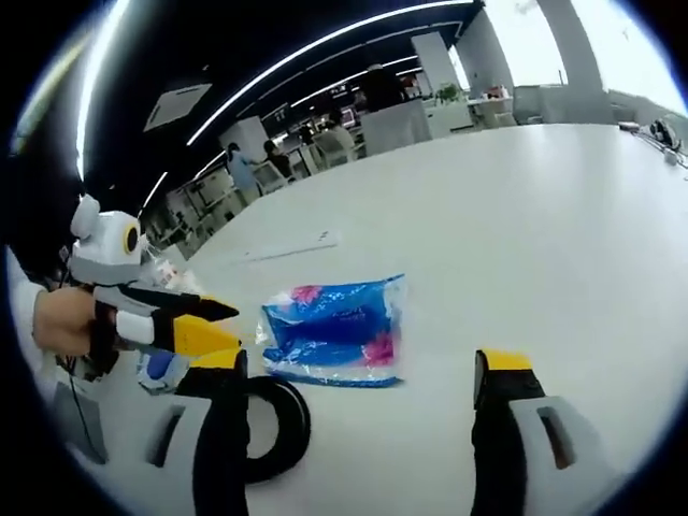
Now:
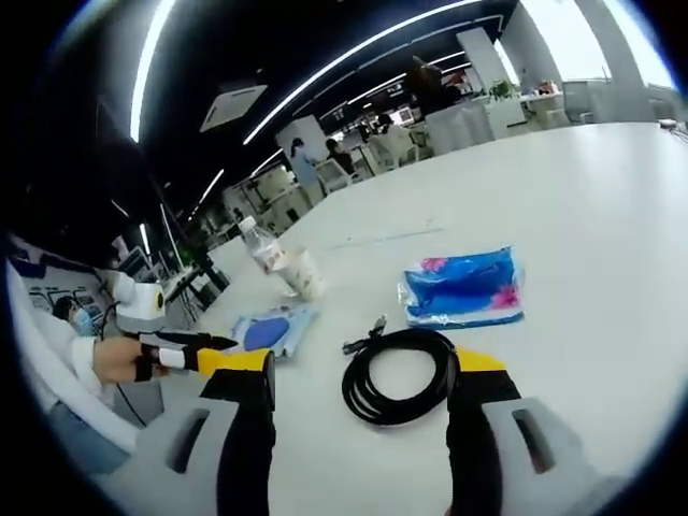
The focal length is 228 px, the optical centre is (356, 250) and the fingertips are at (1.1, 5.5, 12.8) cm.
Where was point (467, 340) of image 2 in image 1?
[324, 401]
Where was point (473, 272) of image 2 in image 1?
[336, 315]
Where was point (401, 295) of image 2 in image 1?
[260, 332]
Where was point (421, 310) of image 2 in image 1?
[281, 354]
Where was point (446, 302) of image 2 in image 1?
[308, 348]
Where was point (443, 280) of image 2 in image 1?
[301, 321]
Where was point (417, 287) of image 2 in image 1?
[277, 325]
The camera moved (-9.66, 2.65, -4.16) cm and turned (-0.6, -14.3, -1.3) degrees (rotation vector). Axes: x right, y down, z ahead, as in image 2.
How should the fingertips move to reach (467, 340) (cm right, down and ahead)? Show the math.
In image 1: (324, 401)
Lens distortion: too large to triangulate
Estimated depth ≈ 18.5 cm
Right of the camera ≈ 10.5 cm
Down from the camera ≈ 8.5 cm
Offset = (right, down, depth) - fingertips = (10.5, 8.5, 18.5) - (1.1, 5.5, 12.8) = (9.4, 3.0, 5.7) cm
Between the fingers? no
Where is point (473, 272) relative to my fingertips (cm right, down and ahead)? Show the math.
In image 1: (336, 315)
Lens distortion: too large to triangulate
Estimated depth ≈ 21.5 cm
Right of the camera ≈ 12.3 cm
Down from the camera ≈ 2.3 cm
Offset = (right, down, depth) - fingertips = (12.3, 2.3, 21.5) - (1.1, 5.5, 12.8) = (11.2, -3.2, 8.7) cm
Between the fingers? no
